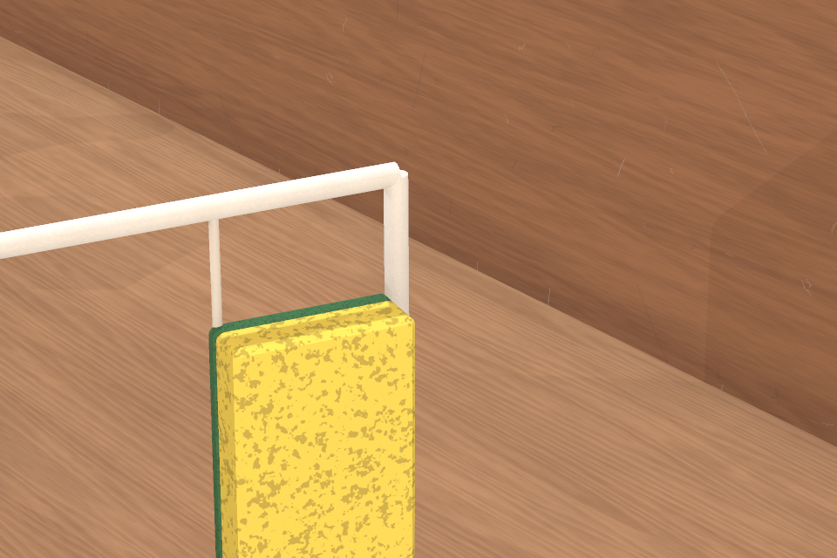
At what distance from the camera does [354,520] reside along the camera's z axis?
962 millimetres

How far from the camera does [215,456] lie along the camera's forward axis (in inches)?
37.46

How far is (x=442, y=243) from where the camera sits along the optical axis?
4.558 ft

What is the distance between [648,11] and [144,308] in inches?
11.86

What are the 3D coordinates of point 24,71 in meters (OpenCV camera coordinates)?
(-0.246, -0.130, 1.660)

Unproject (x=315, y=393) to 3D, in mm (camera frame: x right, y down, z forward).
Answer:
(-36, 40, 934)

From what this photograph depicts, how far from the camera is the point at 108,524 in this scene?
3.692 feet

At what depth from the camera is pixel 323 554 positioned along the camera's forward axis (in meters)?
0.961

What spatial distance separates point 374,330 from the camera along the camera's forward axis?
936 millimetres

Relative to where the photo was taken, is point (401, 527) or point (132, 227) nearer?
point (132, 227)

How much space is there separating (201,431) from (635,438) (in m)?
0.196

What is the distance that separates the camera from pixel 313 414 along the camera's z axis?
93.7 centimetres

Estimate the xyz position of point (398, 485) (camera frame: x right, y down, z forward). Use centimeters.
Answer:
(-0.7, 7.5, 96.5)

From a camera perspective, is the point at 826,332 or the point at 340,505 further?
the point at 826,332

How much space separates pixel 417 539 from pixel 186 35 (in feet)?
1.685

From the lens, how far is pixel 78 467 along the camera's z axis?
3.847 ft

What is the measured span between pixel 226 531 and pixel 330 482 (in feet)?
0.138

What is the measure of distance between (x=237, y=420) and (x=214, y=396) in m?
0.020

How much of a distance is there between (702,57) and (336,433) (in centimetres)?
33.2

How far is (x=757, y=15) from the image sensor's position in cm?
115.8

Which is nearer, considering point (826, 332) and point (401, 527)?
point (401, 527)

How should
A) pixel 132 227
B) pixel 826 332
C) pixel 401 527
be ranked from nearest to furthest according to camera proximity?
pixel 132 227 < pixel 401 527 < pixel 826 332

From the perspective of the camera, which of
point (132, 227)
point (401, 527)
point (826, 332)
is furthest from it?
point (826, 332)
